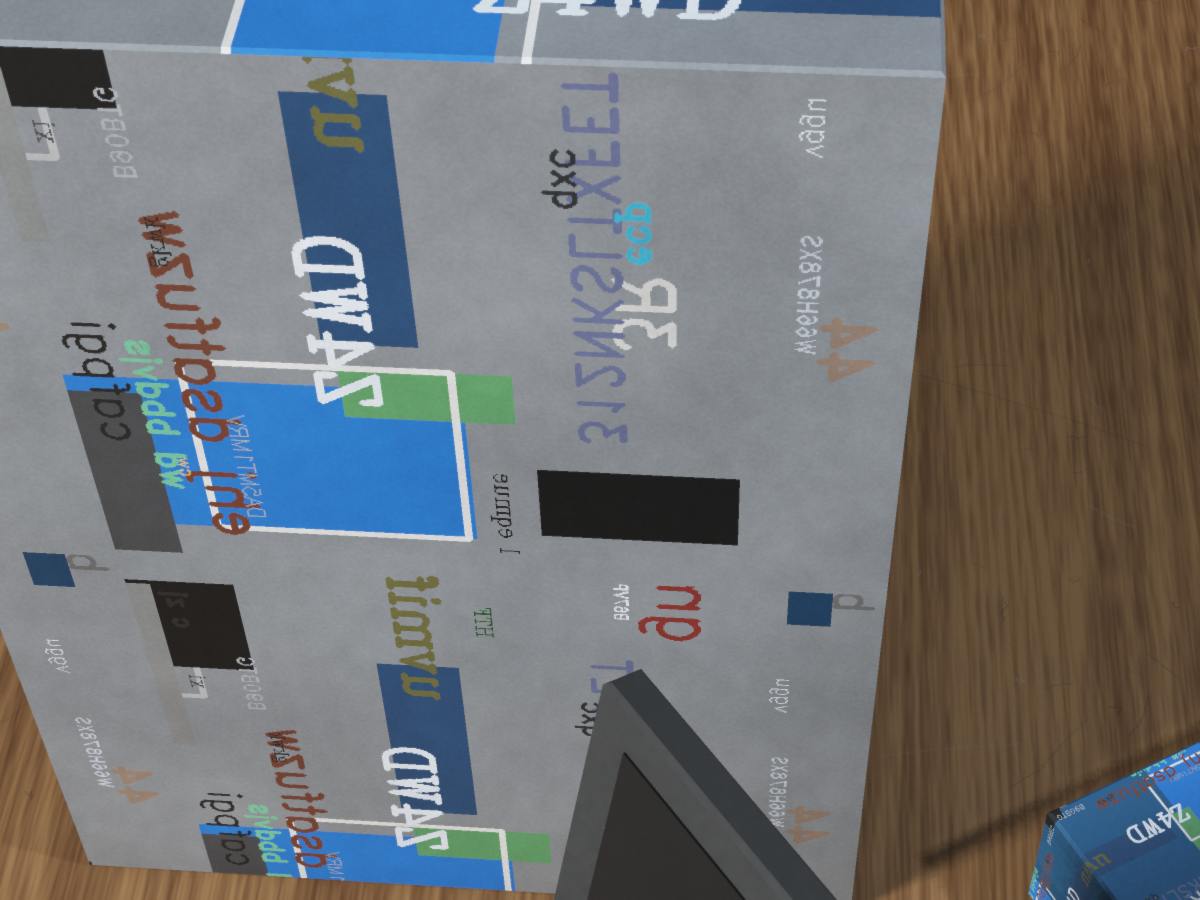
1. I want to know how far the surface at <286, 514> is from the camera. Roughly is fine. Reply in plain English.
About 46 cm from the camera.
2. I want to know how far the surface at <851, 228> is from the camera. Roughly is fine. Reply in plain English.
About 39 cm from the camera.
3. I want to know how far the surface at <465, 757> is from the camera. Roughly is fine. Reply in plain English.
About 52 cm from the camera.
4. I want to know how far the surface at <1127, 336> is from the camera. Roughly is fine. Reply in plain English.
About 69 cm from the camera.
